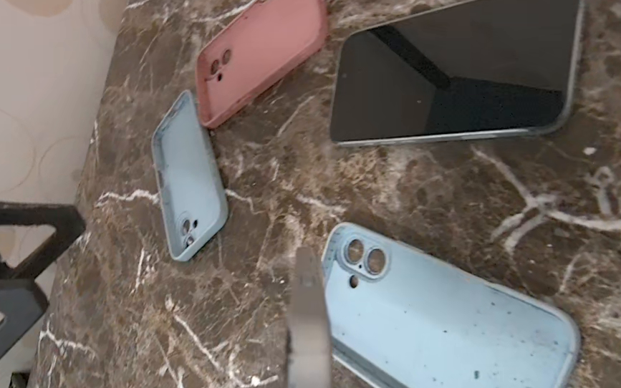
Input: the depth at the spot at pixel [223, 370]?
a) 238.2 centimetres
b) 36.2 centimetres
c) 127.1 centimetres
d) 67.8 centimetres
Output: b
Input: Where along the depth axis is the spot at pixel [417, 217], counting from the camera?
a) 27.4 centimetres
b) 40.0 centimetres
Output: a
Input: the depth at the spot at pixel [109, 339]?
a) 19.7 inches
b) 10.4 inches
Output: a
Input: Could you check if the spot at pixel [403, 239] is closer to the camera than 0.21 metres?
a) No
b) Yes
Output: a
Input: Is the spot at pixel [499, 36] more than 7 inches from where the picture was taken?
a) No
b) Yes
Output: b
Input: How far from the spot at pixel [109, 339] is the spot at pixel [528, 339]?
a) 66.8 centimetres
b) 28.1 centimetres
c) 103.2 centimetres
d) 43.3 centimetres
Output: d
